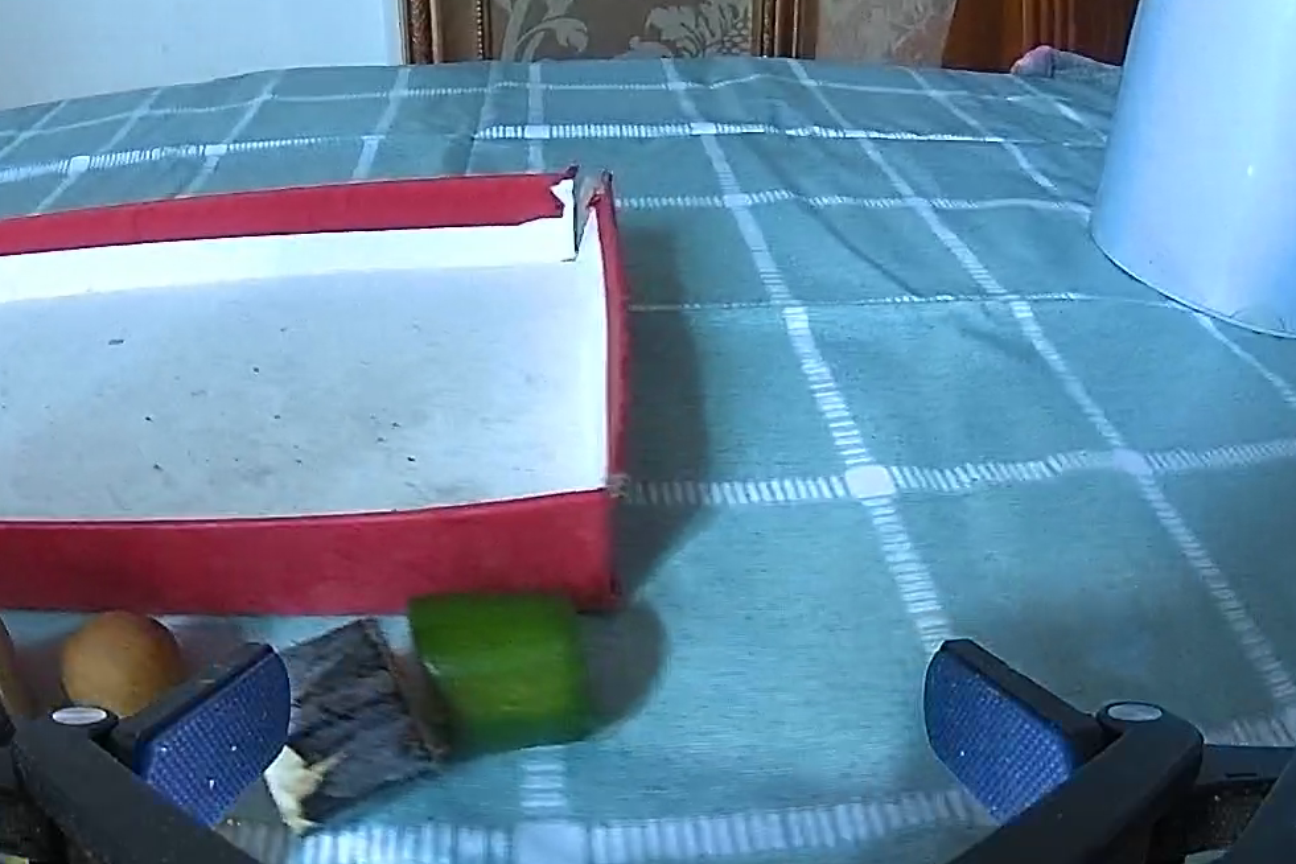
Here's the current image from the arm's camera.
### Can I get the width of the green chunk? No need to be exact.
about 3 cm

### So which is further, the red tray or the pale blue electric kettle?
the pale blue electric kettle

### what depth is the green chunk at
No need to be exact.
about 18 cm

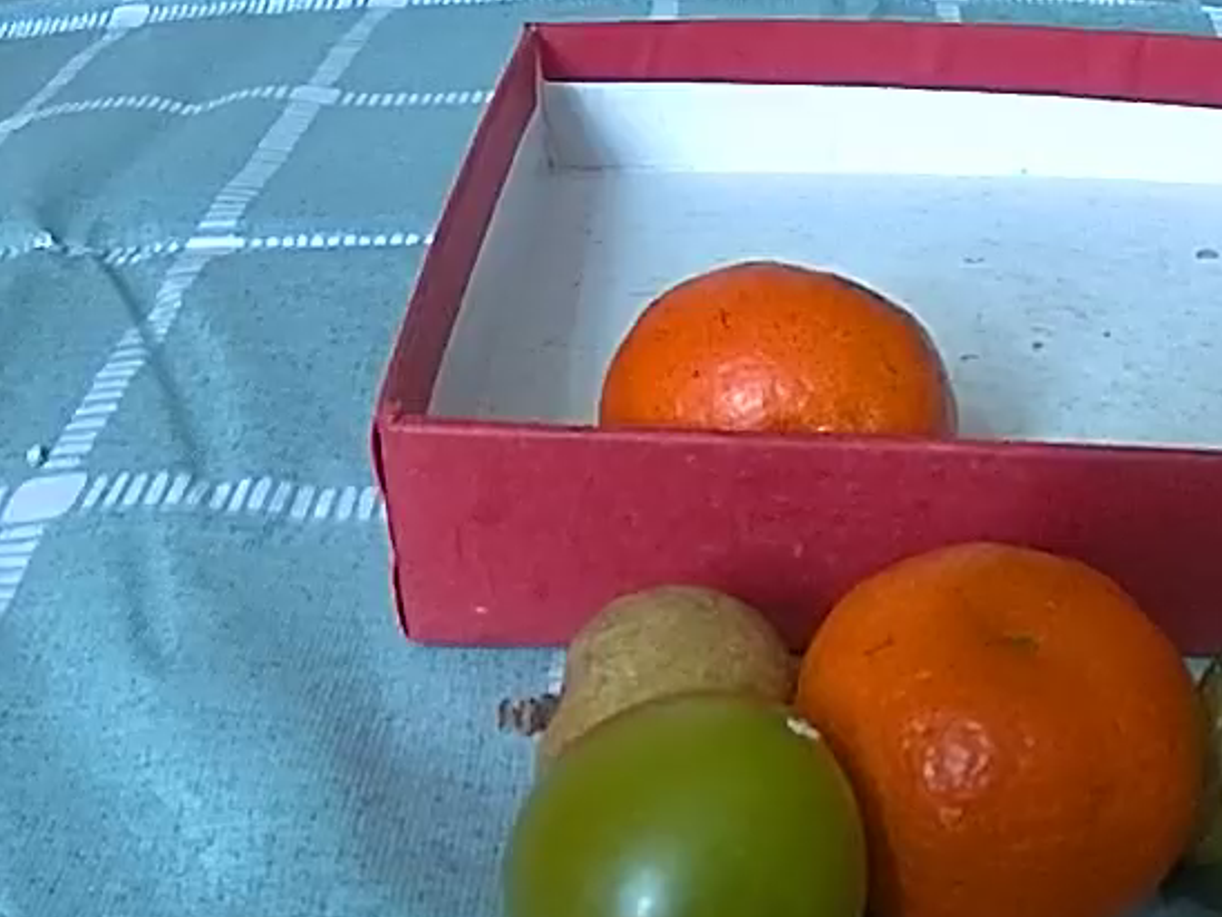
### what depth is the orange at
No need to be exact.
about 20 cm

